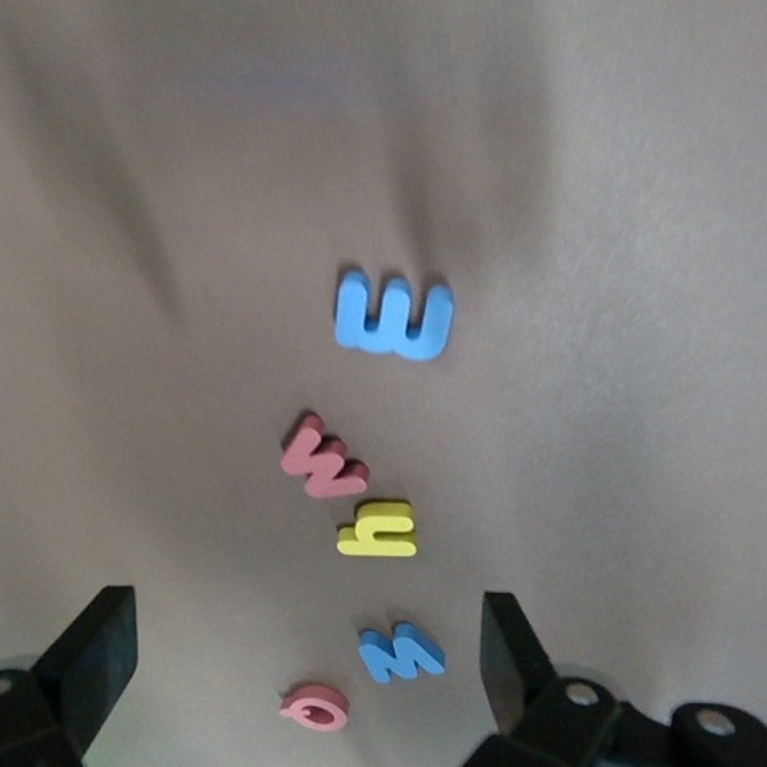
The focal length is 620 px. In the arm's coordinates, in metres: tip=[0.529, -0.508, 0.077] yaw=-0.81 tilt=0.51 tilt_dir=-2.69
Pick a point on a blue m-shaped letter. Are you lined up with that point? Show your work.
Blue m-shaped letter: pixel (387, 334)
Going straight down, the gripper lands at: (358, 433)
Offset right in the picture ≈ 0.012 m
Offset up in the picture ≈ 0.047 m
Picture right, in the arm's axes = (cos(yaw), sin(yaw)) = (cos(-0.81), sin(-0.81)) = (0.689, -0.724)
Picture up, in the arm's axes = (-sin(yaw), cos(yaw)) = (0.724, 0.689)
Move = offset right × picture right + offset up × picture up = 0.012 × (0.689, -0.724) + 0.047 × (0.724, 0.689) = (0.042, 0.024) m
Target = tip + move = (0.529, -0.508) + (0.042, 0.024) = (0.571, -0.484) m
Length of the move = √(0.042² + 0.024²) = 0.048 m
Lined up (within 0.02 m)? 0.048 ≥ 0.02, so no
